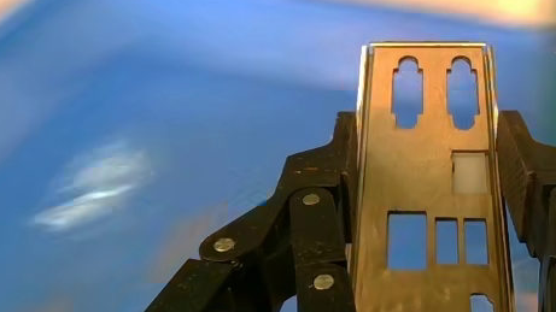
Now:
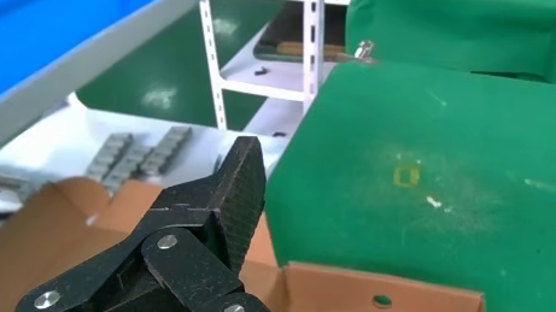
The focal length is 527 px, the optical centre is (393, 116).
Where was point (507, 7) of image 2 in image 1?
out of view
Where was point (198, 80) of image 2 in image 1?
hidden
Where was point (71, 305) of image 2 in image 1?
on the gripper
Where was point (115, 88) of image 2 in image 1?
hidden
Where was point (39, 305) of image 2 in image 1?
on the gripper
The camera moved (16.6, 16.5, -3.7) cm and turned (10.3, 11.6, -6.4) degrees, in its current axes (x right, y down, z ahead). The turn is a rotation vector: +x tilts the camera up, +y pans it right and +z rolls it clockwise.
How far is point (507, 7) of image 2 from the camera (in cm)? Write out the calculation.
Same point in image 1: out of view, so can't triangulate
Depth by eye ≈ 125.8 cm
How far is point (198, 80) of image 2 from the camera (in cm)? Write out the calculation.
Same point in image 1: hidden, so can't triangulate
Depth by eye ≈ 227.1 cm
